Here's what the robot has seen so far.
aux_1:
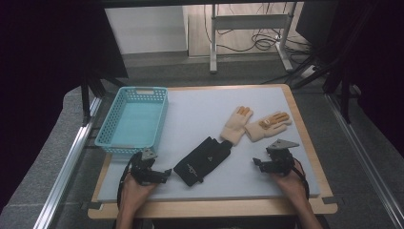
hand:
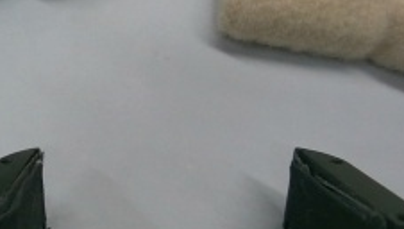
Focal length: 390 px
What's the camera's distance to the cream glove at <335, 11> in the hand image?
143 mm.

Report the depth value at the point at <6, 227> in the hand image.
63 mm.

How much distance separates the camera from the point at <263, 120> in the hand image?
137 mm.

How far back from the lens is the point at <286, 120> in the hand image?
139 mm.

